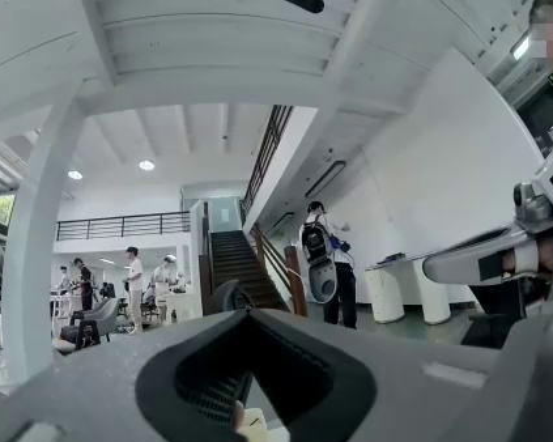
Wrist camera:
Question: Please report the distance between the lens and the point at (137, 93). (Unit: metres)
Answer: That's 1.150 metres.

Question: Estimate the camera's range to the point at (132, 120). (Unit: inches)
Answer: The depth is 105.2 inches.

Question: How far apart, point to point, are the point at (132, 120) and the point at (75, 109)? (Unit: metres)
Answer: They're about 2.110 metres apart.

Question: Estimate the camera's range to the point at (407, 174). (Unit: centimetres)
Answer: Approximately 237.5 centimetres.

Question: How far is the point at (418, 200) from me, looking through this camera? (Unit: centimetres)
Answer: Maybe 225.2 centimetres.

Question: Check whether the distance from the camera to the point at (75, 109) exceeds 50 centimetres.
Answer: yes

